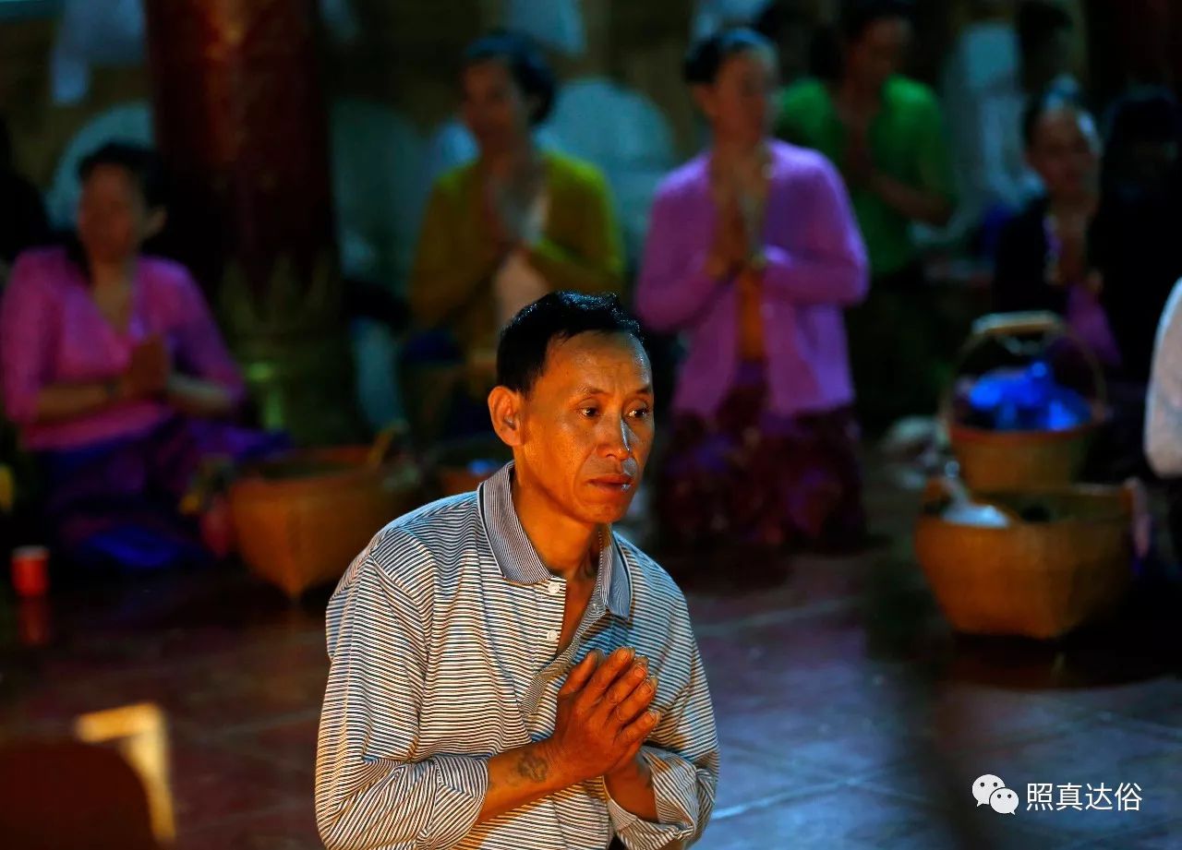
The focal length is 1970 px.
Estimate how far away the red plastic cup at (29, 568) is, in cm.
604.7
